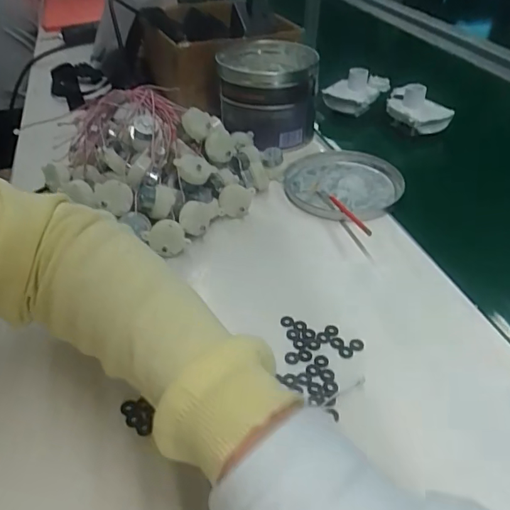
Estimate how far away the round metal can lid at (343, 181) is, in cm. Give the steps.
Opposite edges: (283, 185), (405, 185)
Physical span ≈ 14.1 cm
Apparent span = 405 - 283 = 122 px
Focal length ≈ 470 px
Depth = focal length × physical span / apparent span = 470 × 14.1 / 122 = 54.3 cm
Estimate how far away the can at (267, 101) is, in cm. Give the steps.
Opposite edges: (264, 39), (264, 150)
Physical span ≈ 14.6 cm
Apparent span = 150 - 39 = 111 px
Depth = focal length × physical span / apparent span = 470 × 14.6 / 111 = 61.8 cm
